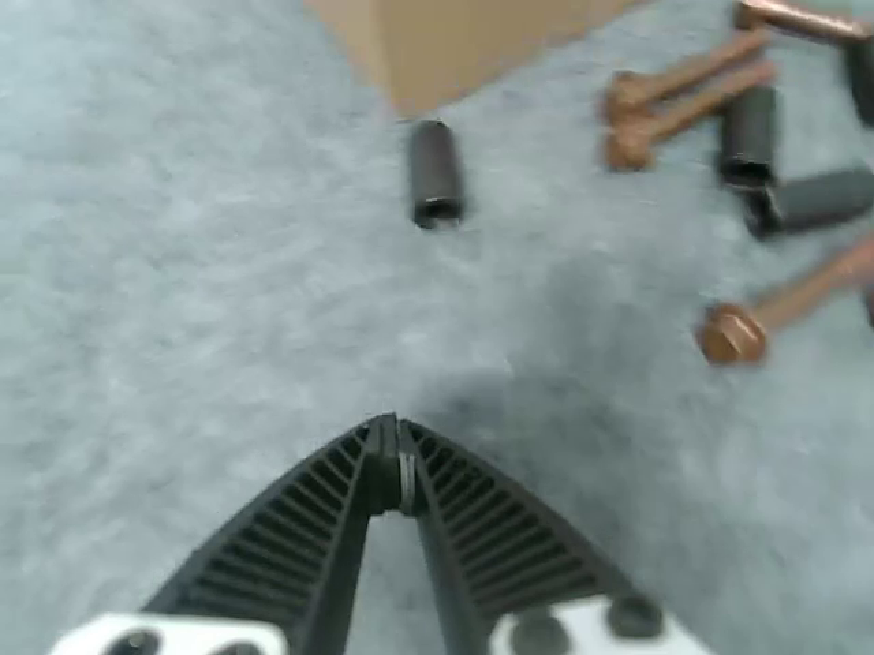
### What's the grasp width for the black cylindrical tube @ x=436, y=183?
roughly 2 centimetres

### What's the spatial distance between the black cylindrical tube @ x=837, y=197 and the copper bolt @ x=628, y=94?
roughly 7 centimetres

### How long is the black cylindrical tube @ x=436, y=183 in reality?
roughly 4 centimetres

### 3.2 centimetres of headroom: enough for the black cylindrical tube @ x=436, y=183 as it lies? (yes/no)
yes

